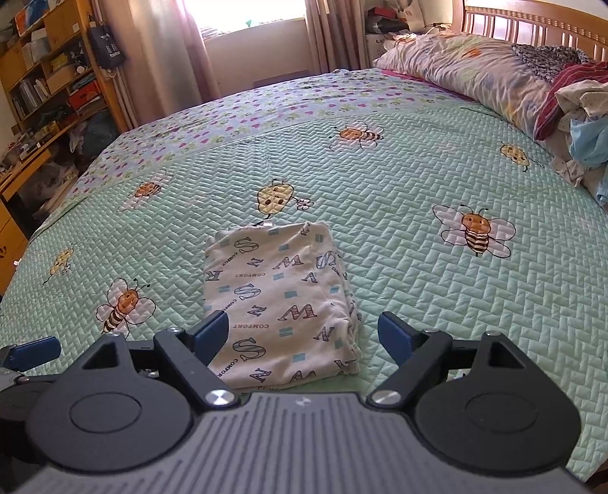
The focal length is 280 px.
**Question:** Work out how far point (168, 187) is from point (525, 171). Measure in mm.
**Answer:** About 840 millimetres

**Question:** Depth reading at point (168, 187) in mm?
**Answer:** About 649 millimetres

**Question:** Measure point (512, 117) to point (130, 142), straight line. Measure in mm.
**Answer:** About 1536 millimetres

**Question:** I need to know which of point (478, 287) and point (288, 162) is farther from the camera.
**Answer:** Point (288, 162)

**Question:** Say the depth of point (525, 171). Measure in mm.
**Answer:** About 456 millimetres

